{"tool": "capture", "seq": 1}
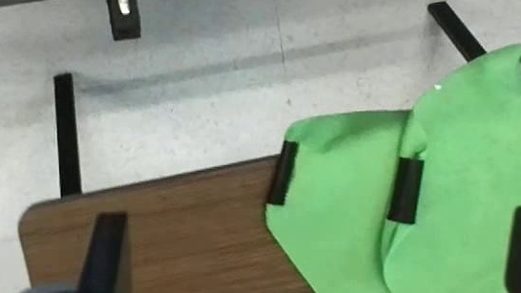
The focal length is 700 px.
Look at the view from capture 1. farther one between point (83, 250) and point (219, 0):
Point (219, 0)
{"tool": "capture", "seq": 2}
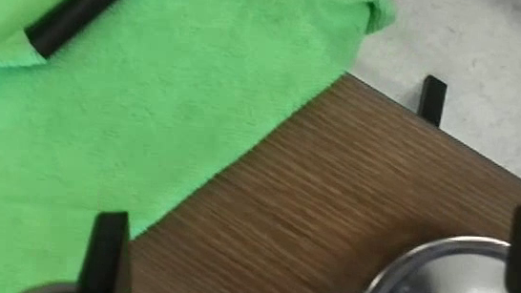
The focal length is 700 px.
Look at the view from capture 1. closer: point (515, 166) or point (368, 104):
Point (515, 166)
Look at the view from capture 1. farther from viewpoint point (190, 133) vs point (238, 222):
Point (190, 133)
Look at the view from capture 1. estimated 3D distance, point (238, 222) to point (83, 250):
12 cm
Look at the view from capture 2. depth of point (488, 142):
116 cm
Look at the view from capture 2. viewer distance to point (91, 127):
35 cm
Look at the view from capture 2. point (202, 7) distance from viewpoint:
35 cm
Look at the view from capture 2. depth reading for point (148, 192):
35 cm
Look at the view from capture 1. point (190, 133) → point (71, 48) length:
26 cm
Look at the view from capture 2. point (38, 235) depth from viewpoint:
36 cm
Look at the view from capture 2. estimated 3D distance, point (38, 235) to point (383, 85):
85 cm
